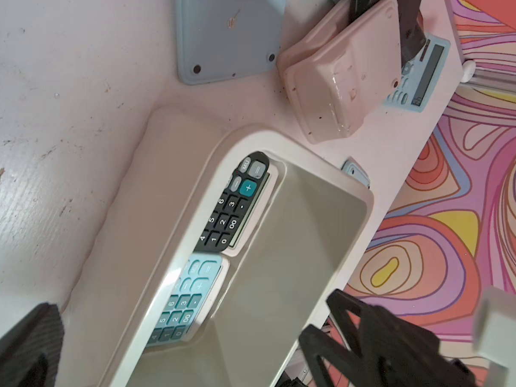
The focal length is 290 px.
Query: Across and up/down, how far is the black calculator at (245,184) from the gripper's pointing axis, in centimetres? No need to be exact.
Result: 2 centimeters to the right / 7 centimeters down
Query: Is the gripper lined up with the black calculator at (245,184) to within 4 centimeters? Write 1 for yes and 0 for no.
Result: 0
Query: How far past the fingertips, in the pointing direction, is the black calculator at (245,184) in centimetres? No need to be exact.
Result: 21 centimeters
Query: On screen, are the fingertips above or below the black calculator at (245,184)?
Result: below
